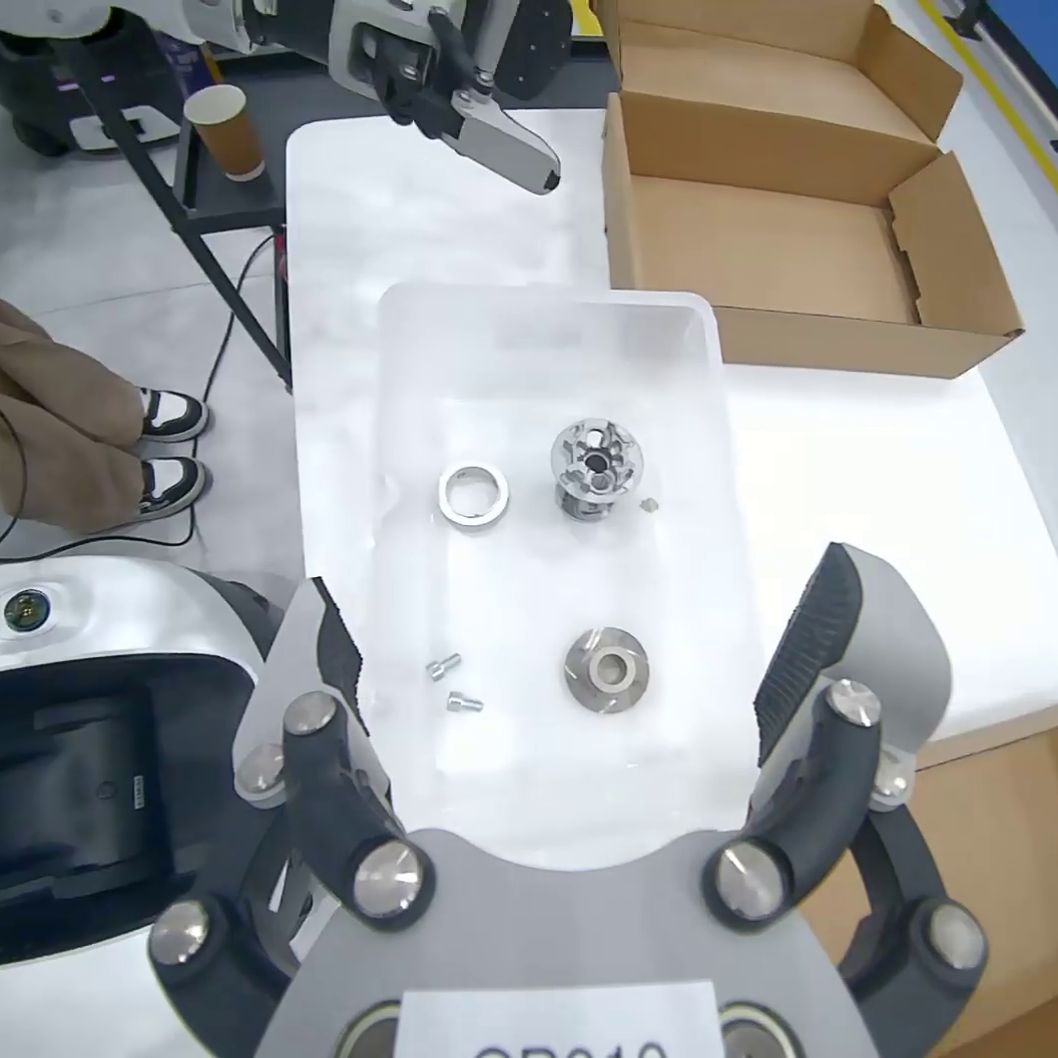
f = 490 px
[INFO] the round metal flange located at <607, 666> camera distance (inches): 12.4
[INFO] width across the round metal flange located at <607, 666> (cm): 5.4
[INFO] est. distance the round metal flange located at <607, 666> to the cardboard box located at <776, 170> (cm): 48.4
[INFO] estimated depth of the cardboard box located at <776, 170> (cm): 44.9
